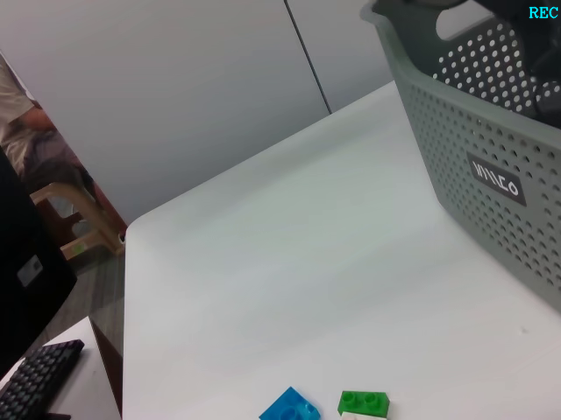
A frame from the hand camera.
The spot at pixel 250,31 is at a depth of 0.764 m.
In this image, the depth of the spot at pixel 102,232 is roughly 2.290 m.
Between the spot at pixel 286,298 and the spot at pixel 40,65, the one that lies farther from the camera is the spot at pixel 40,65.
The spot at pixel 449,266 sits 0.427 m from the camera.
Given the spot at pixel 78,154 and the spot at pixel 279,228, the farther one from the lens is the spot at pixel 78,154.
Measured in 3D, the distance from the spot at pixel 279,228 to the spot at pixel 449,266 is 0.210 m.
